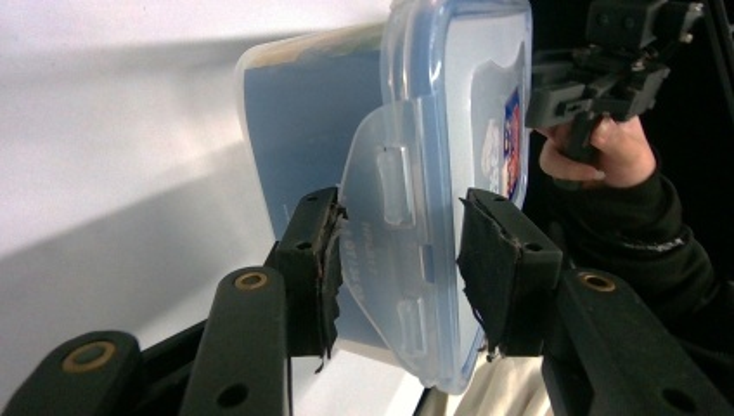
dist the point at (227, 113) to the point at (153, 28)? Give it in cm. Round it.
Roughly 4 centimetres in a straight line.

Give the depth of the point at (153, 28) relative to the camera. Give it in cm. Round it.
The camera is 14 centimetres from the point at (153, 28).

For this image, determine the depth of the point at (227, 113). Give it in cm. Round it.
Roughly 16 centimetres.

